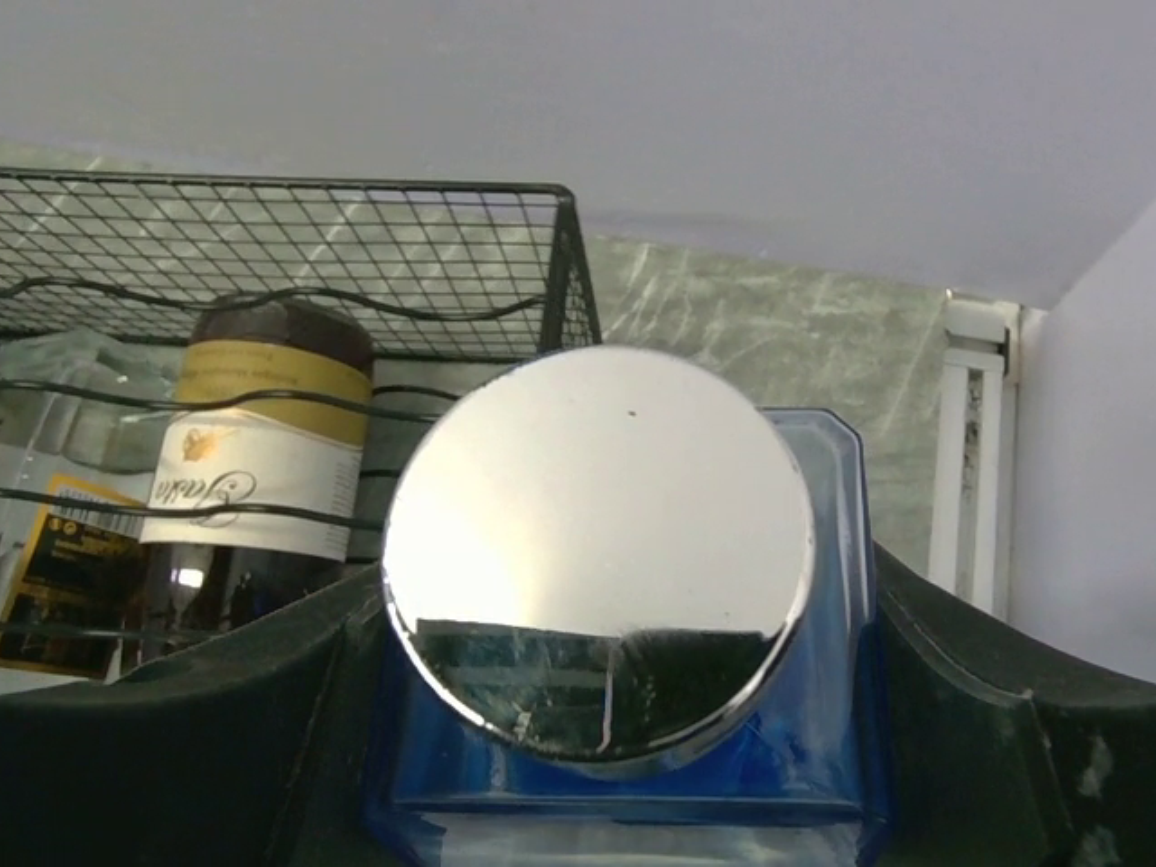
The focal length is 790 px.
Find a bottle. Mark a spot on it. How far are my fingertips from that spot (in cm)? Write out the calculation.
Where the fingertips would meet: pixel (650, 528), depth ≈ 14.9 cm
Bottle: pixel (631, 708), depth ≈ 7.4 cm
Ahead = object depth − fingertip depth = 7.4 − 14.9 = -7.5 cm
Right of the fingertips ≈ 0.1 cm
Down from the fingertips ≈ 0.8 cm
Straight-line distance = √(ahead² + right² + down²) = √((-7.5)² + 0.1² + 0.8²) = 7.5 cm
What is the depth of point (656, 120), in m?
0.346
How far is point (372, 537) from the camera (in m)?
0.361
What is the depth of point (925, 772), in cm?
8.1
